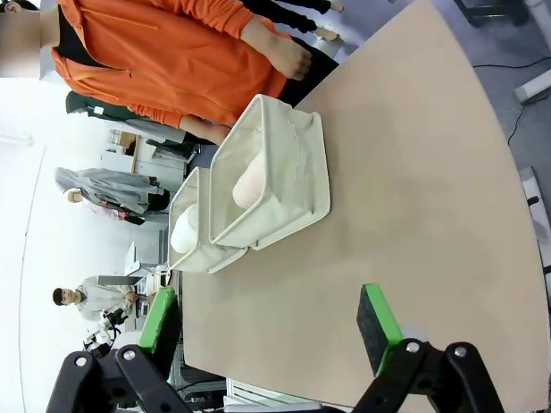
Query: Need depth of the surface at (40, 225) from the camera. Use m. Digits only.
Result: 4.171
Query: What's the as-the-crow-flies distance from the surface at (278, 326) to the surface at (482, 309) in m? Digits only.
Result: 0.424
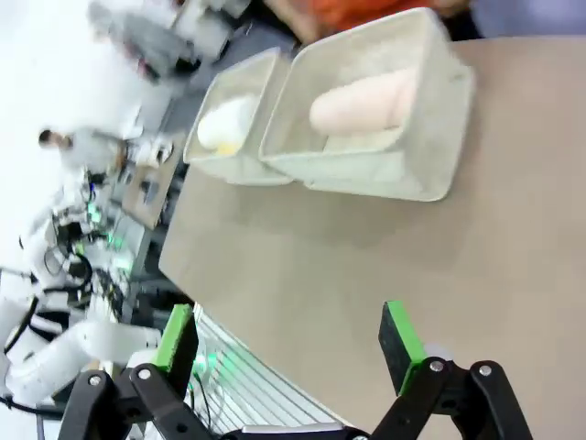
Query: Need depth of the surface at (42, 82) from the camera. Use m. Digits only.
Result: 3.309
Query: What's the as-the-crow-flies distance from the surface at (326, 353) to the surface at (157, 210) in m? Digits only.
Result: 1.612
